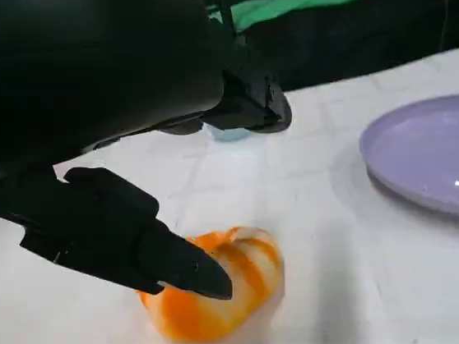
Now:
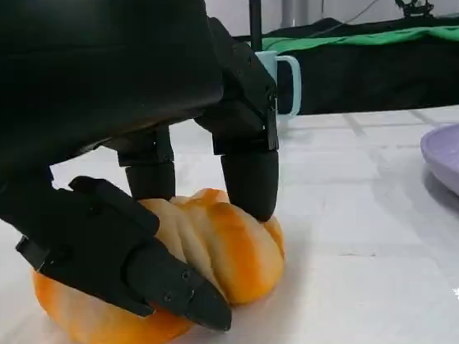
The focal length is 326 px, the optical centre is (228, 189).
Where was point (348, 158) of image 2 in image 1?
[311, 150]
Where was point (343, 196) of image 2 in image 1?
[306, 188]
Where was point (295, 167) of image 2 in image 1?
[274, 164]
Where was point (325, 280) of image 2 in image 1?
[295, 252]
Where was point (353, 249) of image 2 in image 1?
[310, 230]
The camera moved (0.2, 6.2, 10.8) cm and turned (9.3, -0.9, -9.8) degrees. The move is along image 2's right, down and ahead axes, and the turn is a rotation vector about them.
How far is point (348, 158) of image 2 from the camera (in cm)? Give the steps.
Same point in image 1: (311, 150)
Lens distortion: small
Corrected for the turn = (311, 150) rotated by (-9.3, 0.9, 9.8) degrees = (317, 218)
Parallax in y = 218 − 158 = 60 px
Pixels from centre = 218 − 189 = 29 px
Depth = (focal length × move down − pixels from centre × move ahead) ÷ parallax = (326 × 6.2 − 29 × 10.8) ÷ 60 = (2021.2 − 313.2) ÷ 60 = 1708 ÷ 60 = 28.5 cm
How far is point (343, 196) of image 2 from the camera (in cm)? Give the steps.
Same point in image 1: (306, 188)
Lens distortion: small
Corrected for the turn = (306, 188) rotated by (-9.3, 0.9, 9.8) degrees = (307, 255)
Parallax in y = 255 − 196 = 59 px
Pixels from centre = 255 − 189 = 66 px
Depth = (focal length × move down − pixels from centre × move ahead) ÷ parallax = (326 × 6.2 − 66 × 10.8) ÷ 59 = (2021.2 − 712.8) ÷ 59 = 1308.4 ÷ 59 = 22.2 cm
